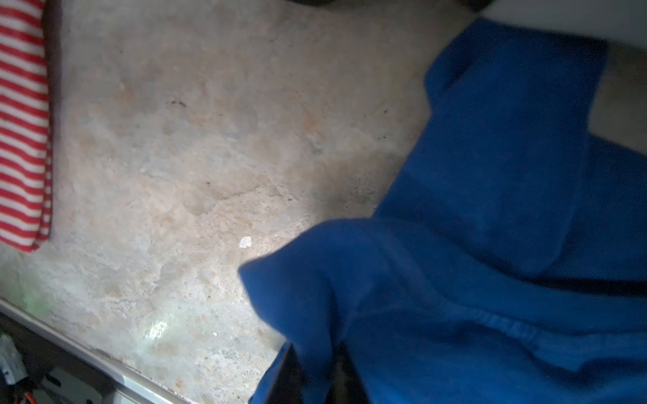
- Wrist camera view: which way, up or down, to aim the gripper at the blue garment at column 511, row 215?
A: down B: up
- B: up
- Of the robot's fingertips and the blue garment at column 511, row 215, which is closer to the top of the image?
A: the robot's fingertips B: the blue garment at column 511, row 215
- B: the blue garment at column 511, row 215
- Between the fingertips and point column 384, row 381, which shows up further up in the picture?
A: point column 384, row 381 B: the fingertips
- B: the fingertips
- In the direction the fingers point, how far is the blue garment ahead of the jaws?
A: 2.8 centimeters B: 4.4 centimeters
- A: 2.8 centimeters
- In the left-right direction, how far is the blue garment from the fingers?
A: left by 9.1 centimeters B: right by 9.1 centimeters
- B: right by 9.1 centimeters
